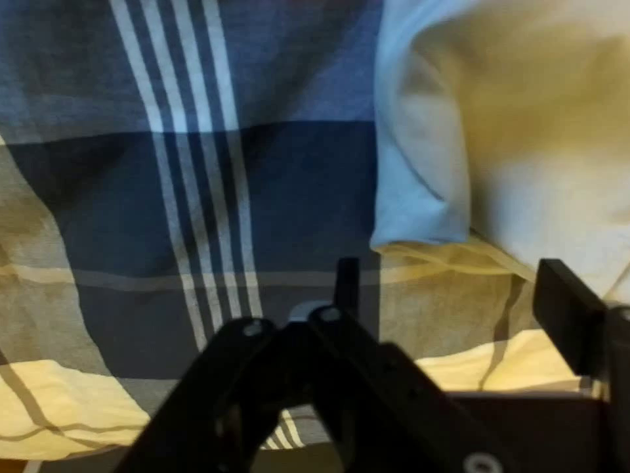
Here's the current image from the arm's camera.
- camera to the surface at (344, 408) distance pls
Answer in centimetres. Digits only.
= 10.5
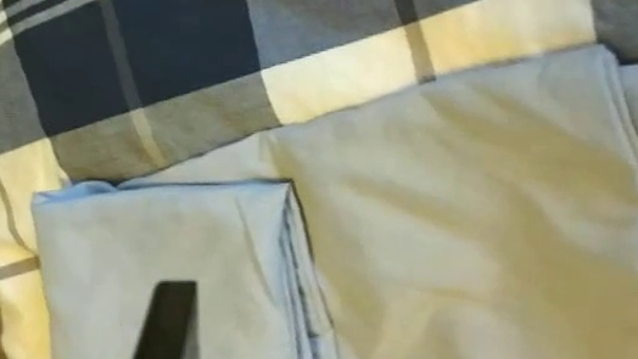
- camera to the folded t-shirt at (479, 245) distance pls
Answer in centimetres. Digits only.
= 39.9
